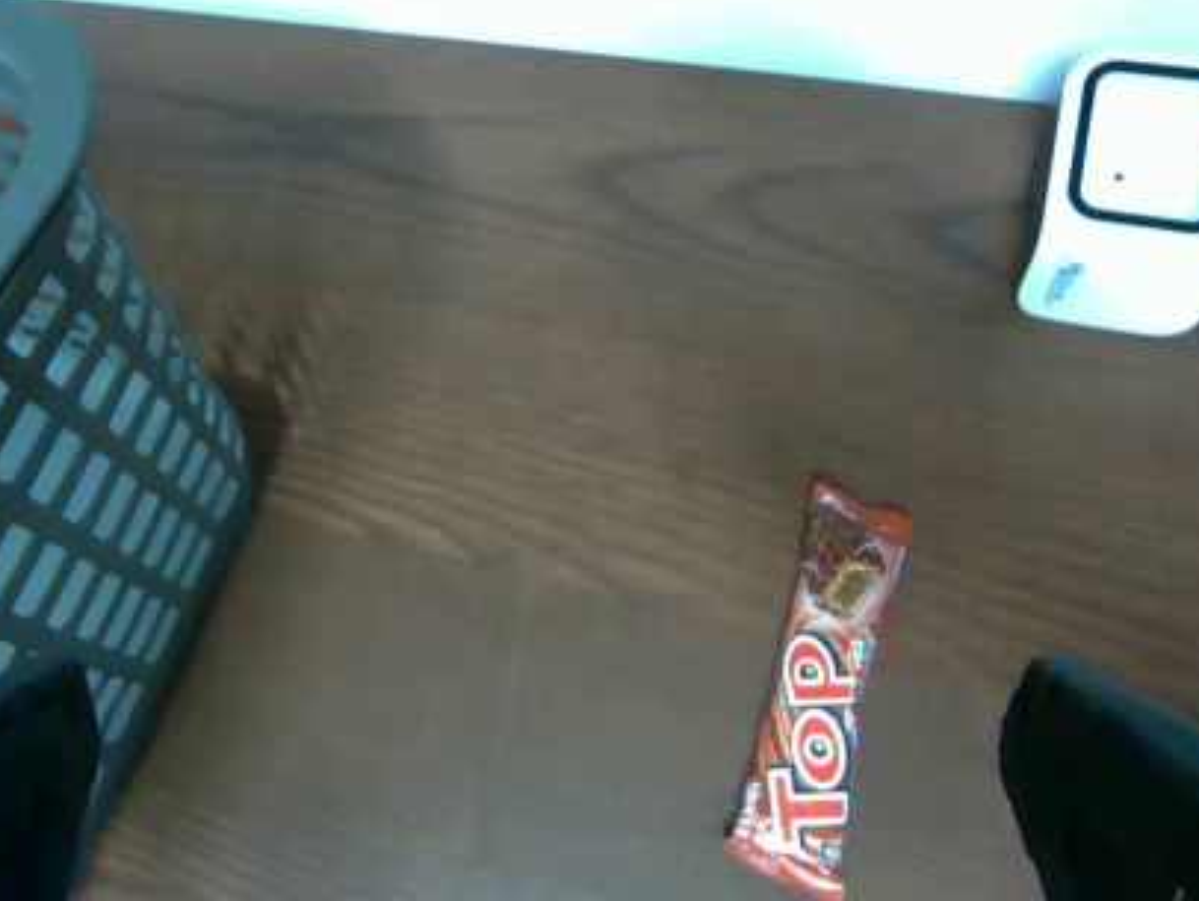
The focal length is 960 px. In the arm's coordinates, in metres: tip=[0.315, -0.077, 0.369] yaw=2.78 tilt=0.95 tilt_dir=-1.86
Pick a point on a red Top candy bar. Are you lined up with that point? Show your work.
Red Top candy bar: pixel (792, 810)
Spot straight below the gripper: (618, 843)
Error right in the picture ≈ 0.075 m
Error up in the picture ≈ 0.013 m
Picture right, in the arm's axes = (cos(yaw), sin(yaw)) = (cos(2.78), sin(2.78)) = (-0.935, 0.354)
Picture up, in the arm's axes = (-sin(yaw), cos(yaw)) = (-0.354, -0.935)
Move = error right * picture right + error up * picture up = 0.075 * (-0.935, 0.354) + 0.013 * (-0.354, -0.935) = (-0.075, 0.014) m
Goal = tip + move = (0.315, -0.077) + (-0.075, 0.014) = (0.240, -0.063) m
Distance to move = sqrt((-0.075)^2 + 0.014^2) = 0.076 m
Lined up (within 0.02 m)? 0.076 >= 0.02, so no
